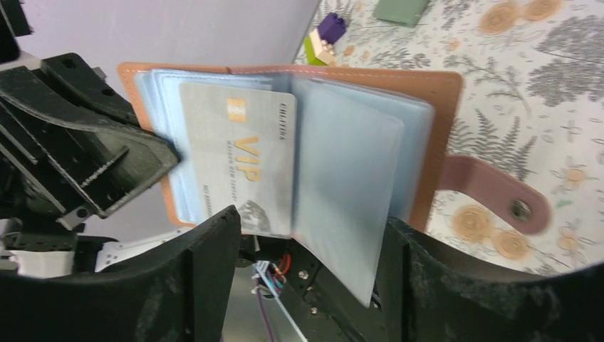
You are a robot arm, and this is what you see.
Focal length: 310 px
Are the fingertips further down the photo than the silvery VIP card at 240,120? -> yes
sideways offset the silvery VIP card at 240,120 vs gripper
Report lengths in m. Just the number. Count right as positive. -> -0.03
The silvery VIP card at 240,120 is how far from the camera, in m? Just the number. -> 0.14
